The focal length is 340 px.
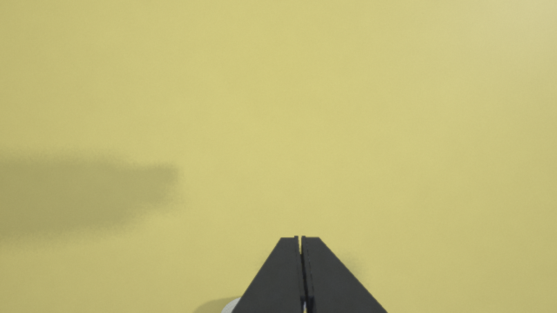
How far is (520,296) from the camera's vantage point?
23.4 cm

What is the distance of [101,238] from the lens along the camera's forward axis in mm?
204

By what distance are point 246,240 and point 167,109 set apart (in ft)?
0.300

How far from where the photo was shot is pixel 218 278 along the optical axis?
0.219 metres

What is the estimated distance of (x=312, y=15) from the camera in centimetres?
15.5

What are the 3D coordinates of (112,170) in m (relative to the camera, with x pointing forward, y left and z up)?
(0.185, 0.091, -0.008)

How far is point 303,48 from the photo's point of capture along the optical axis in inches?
6.34

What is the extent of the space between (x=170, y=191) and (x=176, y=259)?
4.9 centimetres

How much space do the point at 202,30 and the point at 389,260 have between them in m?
0.175

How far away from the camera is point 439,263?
0.219m

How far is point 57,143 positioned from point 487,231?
254mm

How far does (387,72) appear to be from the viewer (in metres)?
0.167

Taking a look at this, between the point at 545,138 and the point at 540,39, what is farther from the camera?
the point at 545,138

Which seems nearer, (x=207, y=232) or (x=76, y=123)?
(x=76, y=123)

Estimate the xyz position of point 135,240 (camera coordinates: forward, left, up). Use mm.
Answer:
(205, 87, -51)

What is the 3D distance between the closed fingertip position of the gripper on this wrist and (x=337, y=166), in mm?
79

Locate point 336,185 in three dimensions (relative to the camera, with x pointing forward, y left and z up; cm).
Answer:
(19.3, -3.3, -1.7)

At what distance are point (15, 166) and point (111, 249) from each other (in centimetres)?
7.0

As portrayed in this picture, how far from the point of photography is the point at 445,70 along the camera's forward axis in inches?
6.58

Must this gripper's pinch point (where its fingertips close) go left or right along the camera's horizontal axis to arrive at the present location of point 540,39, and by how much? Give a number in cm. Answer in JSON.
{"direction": "right", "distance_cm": 11.8}

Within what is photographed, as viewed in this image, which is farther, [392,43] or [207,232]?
[207,232]

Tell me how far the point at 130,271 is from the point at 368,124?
17.2cm

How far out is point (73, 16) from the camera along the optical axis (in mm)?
153

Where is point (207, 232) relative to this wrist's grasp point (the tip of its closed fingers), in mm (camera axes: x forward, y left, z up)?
(86, 50, -14)
